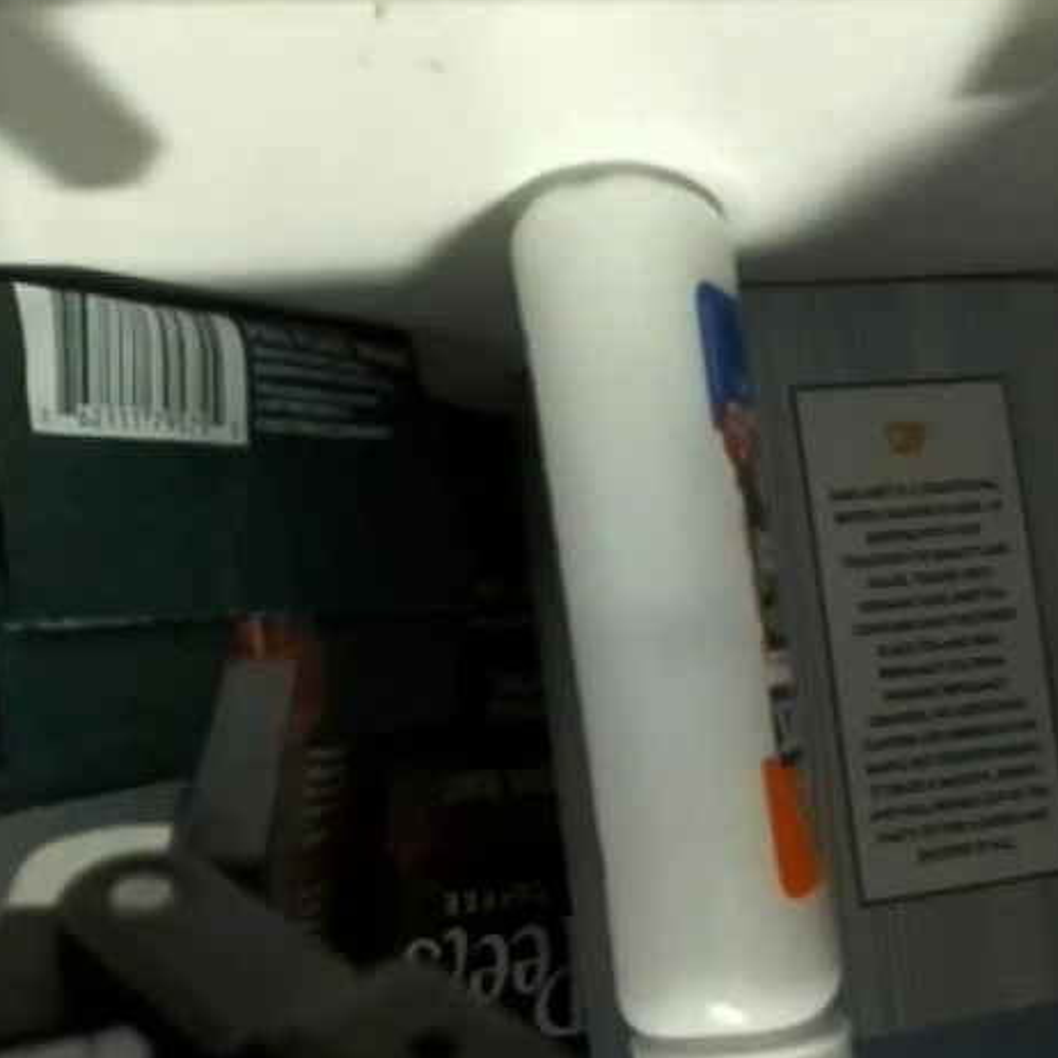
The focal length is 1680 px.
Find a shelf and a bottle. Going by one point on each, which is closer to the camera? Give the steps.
Shelf: at (340, 117), depth ~ 16.6 cm
Bottle: at (678, 635), depth ~ 19.3 cm
Depths: 16.6 < 19.3
Closer: shelf
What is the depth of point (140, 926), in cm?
11.2
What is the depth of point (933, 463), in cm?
26.9
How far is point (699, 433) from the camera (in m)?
0.20
